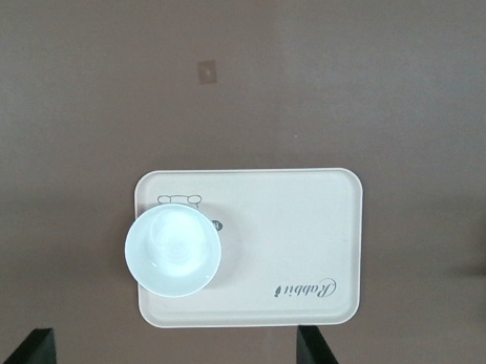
TCP lateral offset to the tray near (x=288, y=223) - right by 125 mm
approach-axis distance from fingertips to the white bowl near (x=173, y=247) - 376 mm
sideways alignment to the white bowl - left by 31 mm
